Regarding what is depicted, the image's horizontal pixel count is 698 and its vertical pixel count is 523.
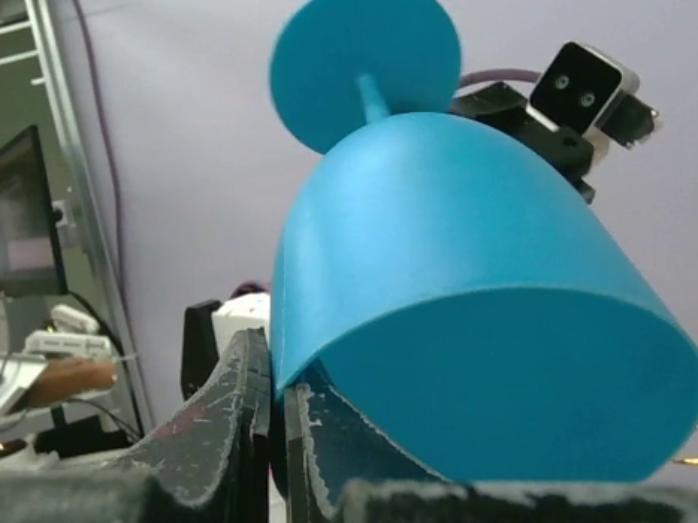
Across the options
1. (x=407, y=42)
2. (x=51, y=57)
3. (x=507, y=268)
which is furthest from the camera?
(x=51, y=57)

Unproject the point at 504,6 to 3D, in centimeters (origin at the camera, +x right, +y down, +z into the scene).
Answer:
(20.0, -33.1, 85.1)

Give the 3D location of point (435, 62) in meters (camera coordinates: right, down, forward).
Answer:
(0.032, -0.075, 0.244)

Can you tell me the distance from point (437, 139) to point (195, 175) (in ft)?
2.585

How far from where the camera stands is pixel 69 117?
0.858 meters

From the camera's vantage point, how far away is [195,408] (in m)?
0.096

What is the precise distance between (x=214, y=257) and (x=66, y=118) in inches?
11.00

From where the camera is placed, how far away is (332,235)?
4.95 inches

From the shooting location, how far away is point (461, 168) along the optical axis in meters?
0.130

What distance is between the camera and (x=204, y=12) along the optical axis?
2.817ft

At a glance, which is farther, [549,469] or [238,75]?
[238,75]

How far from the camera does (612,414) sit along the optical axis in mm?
141

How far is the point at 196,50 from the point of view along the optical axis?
2.837 ft

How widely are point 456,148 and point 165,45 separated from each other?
2.706 feet

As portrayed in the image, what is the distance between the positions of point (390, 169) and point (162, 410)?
88.0cm

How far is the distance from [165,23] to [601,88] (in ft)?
2.241

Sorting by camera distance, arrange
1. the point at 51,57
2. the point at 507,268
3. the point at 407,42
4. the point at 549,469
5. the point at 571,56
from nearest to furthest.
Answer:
1. the point at 507,268
2. the point at 549,469
3. the point at 407,42
4. the point at 571,56
5. the point at 51,57

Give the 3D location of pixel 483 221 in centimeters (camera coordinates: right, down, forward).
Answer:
(2.3, -0.7, 11.3)

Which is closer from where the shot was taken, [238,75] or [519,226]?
[519,226]

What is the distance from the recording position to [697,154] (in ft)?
2.862

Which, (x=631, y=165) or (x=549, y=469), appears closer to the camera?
(x=549, y=469)

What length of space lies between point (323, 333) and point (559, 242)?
42 millimetres

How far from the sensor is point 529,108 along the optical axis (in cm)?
34.6
